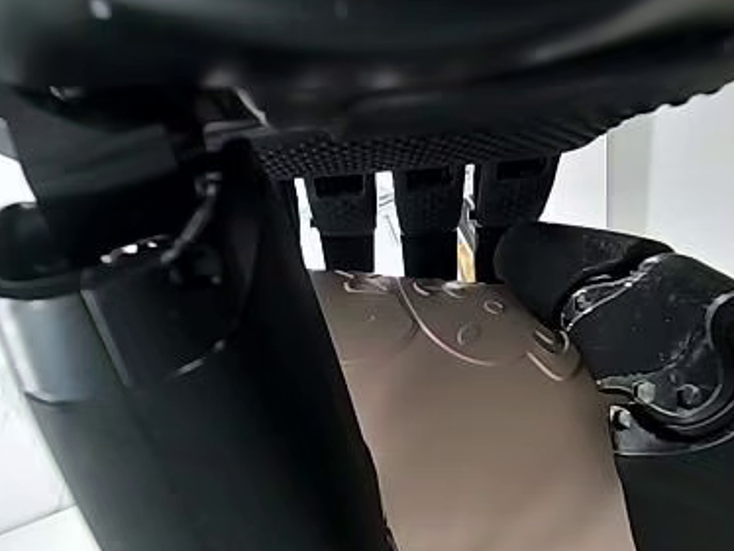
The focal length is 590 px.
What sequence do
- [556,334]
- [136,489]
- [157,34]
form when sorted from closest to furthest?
[157,34] < [136,489] < [556,334]

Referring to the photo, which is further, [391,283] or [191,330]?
[391,283]

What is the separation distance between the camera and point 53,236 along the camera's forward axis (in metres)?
0.060

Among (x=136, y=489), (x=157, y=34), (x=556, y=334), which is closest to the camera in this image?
(x=157, y=34)

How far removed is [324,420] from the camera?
3.07 inches

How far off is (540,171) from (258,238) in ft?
0.228

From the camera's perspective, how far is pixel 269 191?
0.068m

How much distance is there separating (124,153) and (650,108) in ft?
0.175

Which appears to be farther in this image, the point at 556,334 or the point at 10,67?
the point at 556,334

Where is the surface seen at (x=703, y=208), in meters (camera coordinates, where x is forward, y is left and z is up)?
(0.499, -0.273, 0.053)

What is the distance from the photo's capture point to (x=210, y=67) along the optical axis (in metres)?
0.052

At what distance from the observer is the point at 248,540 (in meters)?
0.076

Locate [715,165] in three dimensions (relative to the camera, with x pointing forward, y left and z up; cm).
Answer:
(47.1, -26.5, 8.2)

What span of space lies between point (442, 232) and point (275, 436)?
0.081 m

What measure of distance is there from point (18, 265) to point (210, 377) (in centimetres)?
2.3

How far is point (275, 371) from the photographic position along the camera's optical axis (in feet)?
0.226

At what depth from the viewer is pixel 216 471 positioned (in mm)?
70

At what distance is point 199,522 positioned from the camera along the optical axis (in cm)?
7.3

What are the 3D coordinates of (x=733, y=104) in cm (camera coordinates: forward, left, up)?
(43.8, -25.6, 11.9)

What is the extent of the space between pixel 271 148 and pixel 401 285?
0.048 meters

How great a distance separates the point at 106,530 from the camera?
7.5cm

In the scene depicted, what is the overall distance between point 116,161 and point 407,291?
68 mm

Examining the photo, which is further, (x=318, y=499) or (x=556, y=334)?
(x=556, y=334)
